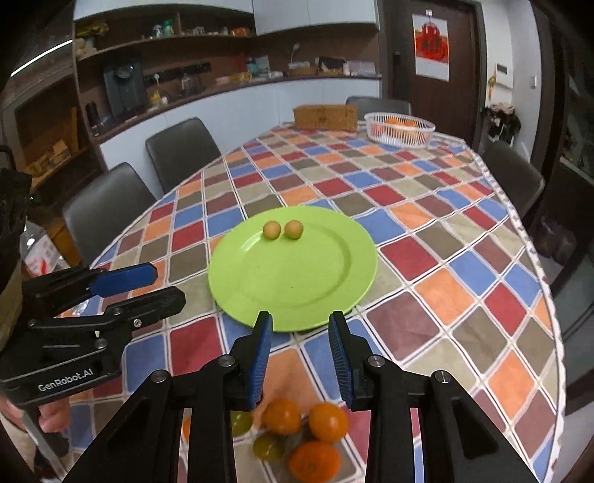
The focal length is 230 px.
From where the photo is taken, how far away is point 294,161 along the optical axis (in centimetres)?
59.1

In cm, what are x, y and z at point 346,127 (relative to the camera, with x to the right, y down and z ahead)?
(18.0, -50.7, 79.2)

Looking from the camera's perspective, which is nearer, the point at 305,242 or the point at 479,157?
the point at 305,242

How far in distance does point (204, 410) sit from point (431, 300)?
0.271 m

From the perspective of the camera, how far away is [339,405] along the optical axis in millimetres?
177

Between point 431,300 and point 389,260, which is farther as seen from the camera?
point 389,260

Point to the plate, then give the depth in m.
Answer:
(308,282), 0.281 m

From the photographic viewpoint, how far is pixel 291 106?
173.0 centimetres

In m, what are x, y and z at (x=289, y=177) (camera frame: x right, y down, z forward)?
(-0.027, -0.186, 0.516)

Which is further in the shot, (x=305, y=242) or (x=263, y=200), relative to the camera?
(x=263, y=200)

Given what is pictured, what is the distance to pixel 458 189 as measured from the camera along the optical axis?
1.423 ft

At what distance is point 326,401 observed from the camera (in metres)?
0.182

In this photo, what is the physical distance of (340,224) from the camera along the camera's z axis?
339 mm

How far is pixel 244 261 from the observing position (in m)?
0.317

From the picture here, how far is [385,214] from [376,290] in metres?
0.167

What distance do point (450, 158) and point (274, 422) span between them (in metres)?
0.816

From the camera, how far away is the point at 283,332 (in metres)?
0.240

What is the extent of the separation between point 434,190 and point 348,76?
5.302ft
